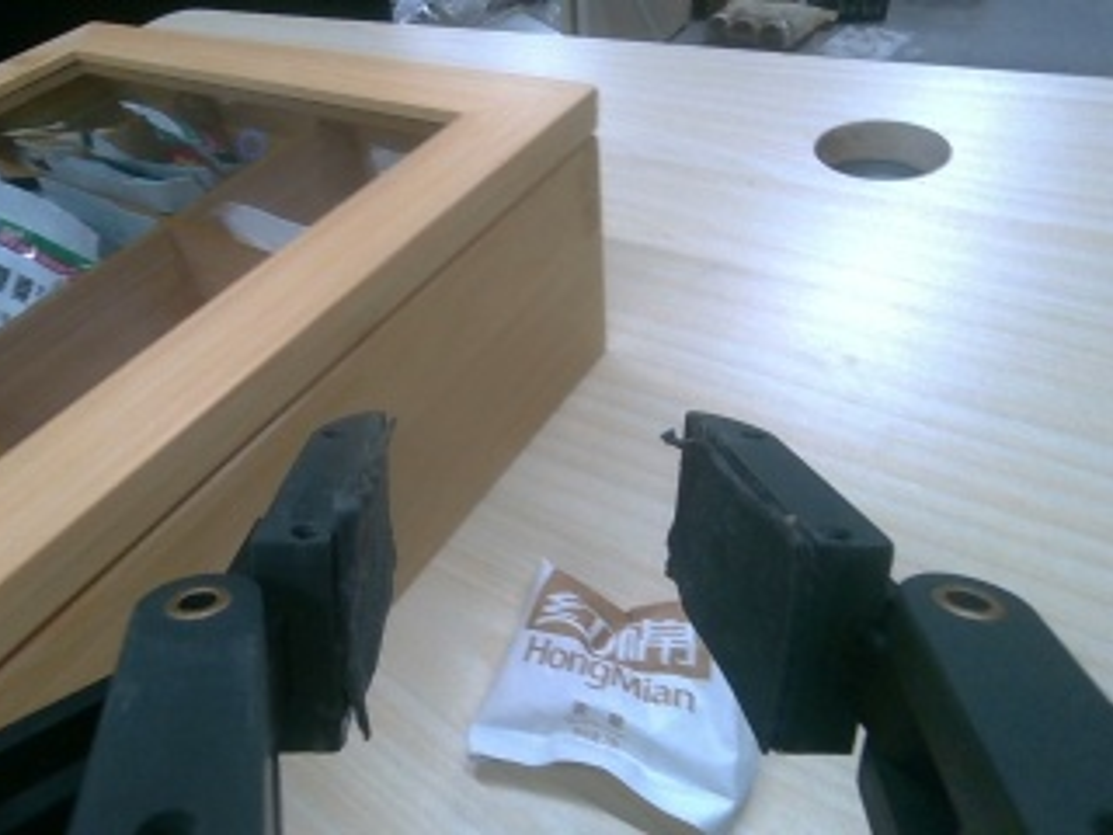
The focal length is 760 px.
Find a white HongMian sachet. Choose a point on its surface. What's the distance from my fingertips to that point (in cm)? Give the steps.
Where the fingertips would meet: pixel (524, 461), depth ~ 11.2 cm
White HongMian sachet: pixel (613, 687), depth ~ 15.4 cm
Forward = object depth - fingertip depth = 15.4 - 11.2 = 4.2 cm
Right of the fingertips ~ 2.2 cm
Down from the fingertips ~ 4.8 cm
Straight-line distance = sqrt(forward**2 + right**2 + down**2) = sqrt(4.2**2 + 2.2**2 + 4.8**2) = 6.7 cm
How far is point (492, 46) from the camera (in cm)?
44.2
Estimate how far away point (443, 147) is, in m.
0.174
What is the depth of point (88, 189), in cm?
21.6
